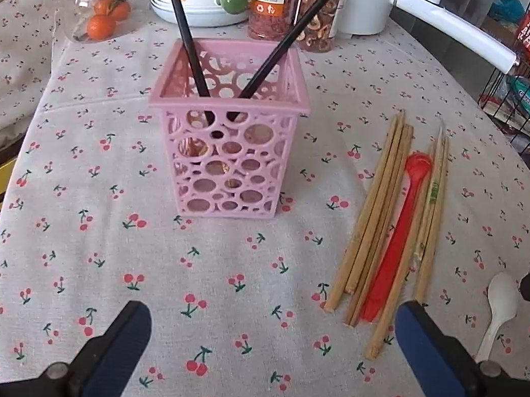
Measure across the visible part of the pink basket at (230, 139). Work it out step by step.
Real size ~ 6.8 cm
Edge pixels: (160, 127), (296, 129)
Apparent size = sqrt((296 - 160)**2 + (129 - 127)**2) = 136 px
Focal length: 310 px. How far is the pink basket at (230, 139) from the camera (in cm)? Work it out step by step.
Distance from the camera = focal length * real size / apparent size = 310 * 6.8 / 136 = 15.5 cm
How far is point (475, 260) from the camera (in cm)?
22.4
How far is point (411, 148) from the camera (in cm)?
29.1
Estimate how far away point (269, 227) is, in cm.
21.8
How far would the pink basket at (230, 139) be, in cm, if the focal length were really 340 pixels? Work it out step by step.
Distance from the camera = focal length * real size / apparent size = 340 * 6.8 / 136 = 17.0 cm
